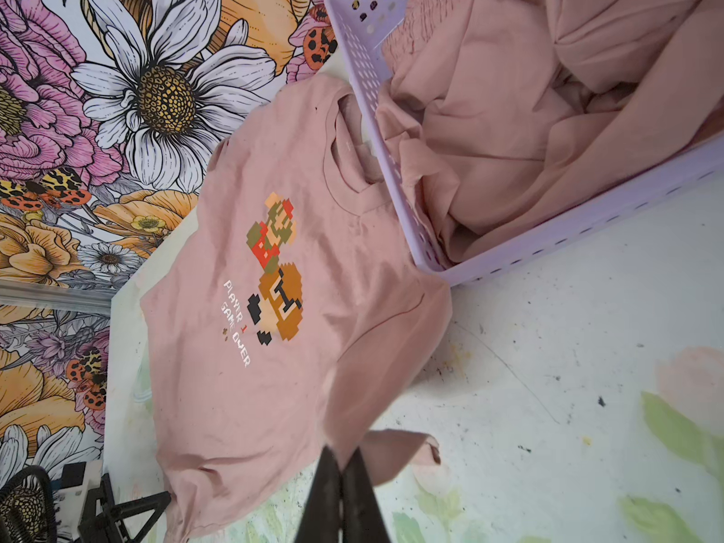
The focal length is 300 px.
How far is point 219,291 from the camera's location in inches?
18.01

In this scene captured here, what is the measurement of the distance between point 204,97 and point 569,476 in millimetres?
584

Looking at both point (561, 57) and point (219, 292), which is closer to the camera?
point (561, 57)

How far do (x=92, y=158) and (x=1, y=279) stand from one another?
459 mm

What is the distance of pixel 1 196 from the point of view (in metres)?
0.48

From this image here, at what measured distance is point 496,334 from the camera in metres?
0.25

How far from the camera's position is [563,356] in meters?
0.23

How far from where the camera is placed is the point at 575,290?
0.23 metres

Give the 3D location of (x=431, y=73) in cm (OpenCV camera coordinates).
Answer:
(5.6, -15.4, 26.7)

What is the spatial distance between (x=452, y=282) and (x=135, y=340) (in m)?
0.75

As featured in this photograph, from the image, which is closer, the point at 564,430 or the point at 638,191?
the point at 638,191

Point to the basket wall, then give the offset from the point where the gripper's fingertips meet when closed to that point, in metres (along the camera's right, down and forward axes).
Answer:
(573, 225), offset (0.118, -0.077, 0.079)

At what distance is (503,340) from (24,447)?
3.090 feet

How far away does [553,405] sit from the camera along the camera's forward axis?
225 millimetres

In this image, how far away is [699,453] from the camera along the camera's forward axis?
7.27 inches

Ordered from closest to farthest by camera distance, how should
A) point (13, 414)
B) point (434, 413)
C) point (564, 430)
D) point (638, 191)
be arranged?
point (638, 191) → point (564, 430) → point (434, 413) → point (13, 414)

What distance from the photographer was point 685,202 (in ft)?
0.70

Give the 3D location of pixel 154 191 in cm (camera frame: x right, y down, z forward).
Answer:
(-40.0, -14.3, 56.4)
